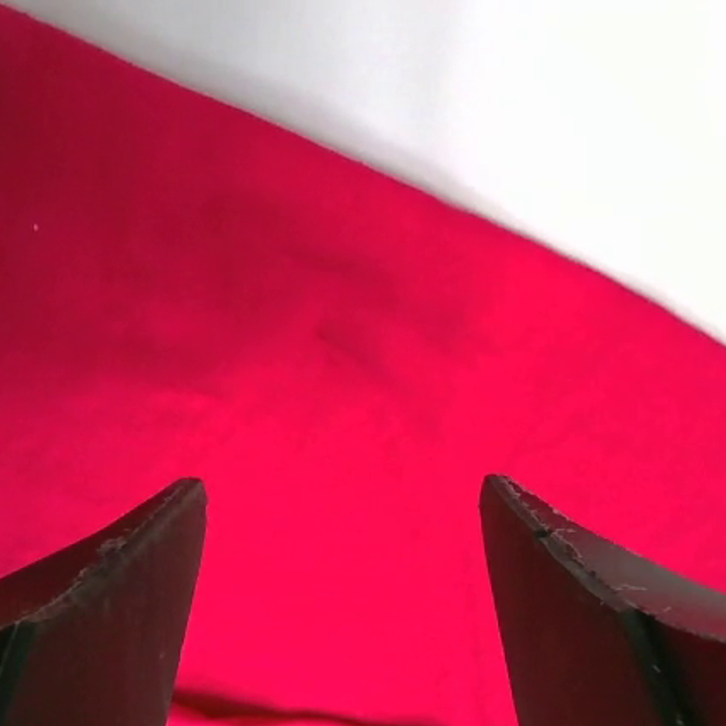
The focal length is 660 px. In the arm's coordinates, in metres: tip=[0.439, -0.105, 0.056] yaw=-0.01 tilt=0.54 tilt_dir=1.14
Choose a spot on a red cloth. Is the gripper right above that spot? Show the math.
Red cloth: at (147, 289)
Going straight down, the gripper lands at: (307, 419)
Error right in the picture ≈ -0.038 m
Error up in the picture ≈ 0.039 m
Picture right, in the arm's axes = (cos(yaw), sin(yaw)) = (cos(-0.01), sin(-0.01)) = (1.000, -0.010)
Picture up, in the arm's axes = (-sin(yaw), cos(yaw)) = (0.010, 1.000)
Move = error right × picture right + error up × picture up = -0.038 × (1.000, -0.010) + 0.039 × (0.010, 1.000) = (-0.038, 0.039) m
Target = tip + move = (0.439, -0.105) + (-0.038, 0.039) = (0.401, -0.066) m
Length of the move = √((-0.038)² + 0.039²) = 0.054 m
Lined up (within 0.02 m)? 0.054 ≥ 0.02, so no
